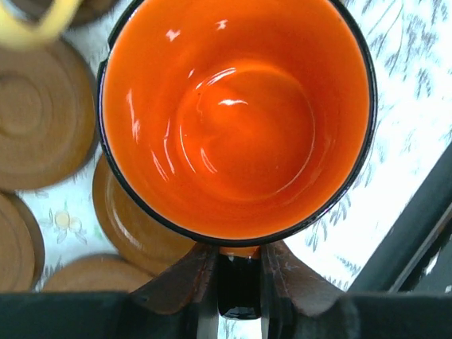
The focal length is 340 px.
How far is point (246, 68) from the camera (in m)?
0.130
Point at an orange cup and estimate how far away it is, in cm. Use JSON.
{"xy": [237, 110], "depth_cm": 13.4}
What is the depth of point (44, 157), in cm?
22.0
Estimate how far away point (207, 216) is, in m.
0.116
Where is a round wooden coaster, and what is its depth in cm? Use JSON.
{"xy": [10, 99], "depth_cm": 21.7}
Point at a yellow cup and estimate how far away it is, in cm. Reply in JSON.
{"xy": [19, 36], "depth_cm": 12.9}
